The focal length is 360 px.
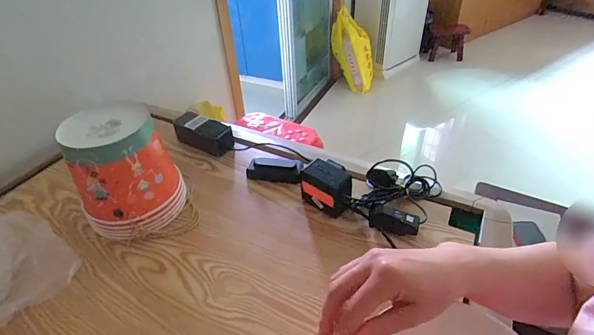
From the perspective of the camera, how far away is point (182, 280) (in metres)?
0.510

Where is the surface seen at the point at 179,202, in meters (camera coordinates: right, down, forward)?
(-0.204, 0.061, 0.621)

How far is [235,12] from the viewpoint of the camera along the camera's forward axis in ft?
8.035

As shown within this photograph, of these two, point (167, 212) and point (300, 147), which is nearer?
point (167, 212)

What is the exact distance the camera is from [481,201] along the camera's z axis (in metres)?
0.628

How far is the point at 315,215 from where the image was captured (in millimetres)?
598

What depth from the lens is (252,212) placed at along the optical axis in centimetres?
60.8

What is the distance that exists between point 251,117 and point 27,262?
29.31 inches

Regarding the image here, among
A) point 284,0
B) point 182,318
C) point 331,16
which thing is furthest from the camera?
point 331,16

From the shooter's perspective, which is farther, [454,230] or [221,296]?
[454,230]

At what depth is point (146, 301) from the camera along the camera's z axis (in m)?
0.488

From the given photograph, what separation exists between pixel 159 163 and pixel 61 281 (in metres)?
0.210

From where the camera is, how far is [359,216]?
574 millimetres

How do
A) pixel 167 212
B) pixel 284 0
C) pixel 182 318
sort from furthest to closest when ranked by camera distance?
pixel 284 0
pixel 167 212
pixel 182 318

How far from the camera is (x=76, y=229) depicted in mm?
600

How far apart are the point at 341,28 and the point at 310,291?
189.6 centimetres

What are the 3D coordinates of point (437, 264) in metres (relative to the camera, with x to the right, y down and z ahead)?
(0.118, 0.082, 0.302)

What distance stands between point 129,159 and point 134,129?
46 millimetres

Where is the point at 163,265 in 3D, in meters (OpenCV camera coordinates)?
(-0.199, 0.146, 0.533)

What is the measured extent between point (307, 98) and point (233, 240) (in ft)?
5.859

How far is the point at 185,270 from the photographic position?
1.725 feet

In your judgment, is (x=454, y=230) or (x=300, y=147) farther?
(x=300, y=147)

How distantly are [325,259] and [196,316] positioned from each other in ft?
0.636
